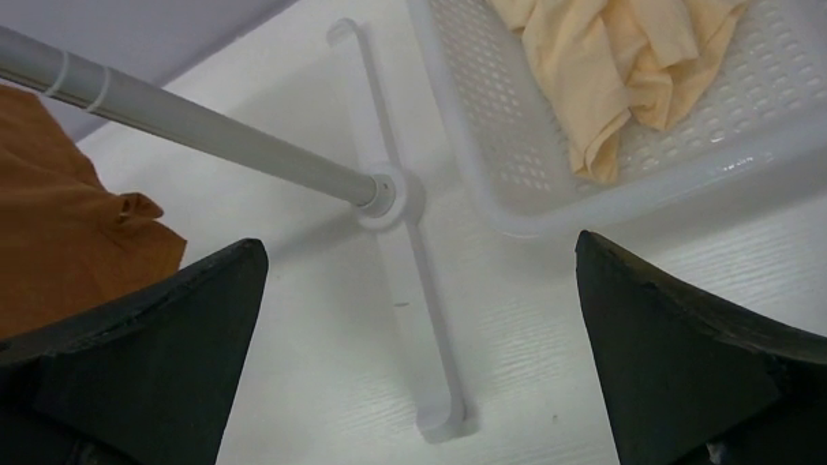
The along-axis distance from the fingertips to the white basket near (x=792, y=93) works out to 0.181m.
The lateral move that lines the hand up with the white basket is 0.234m to the right.
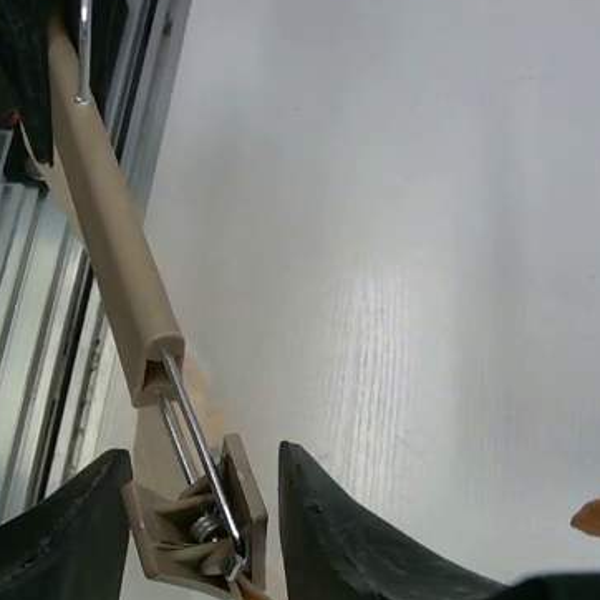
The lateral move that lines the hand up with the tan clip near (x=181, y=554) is 0.005m to the left.
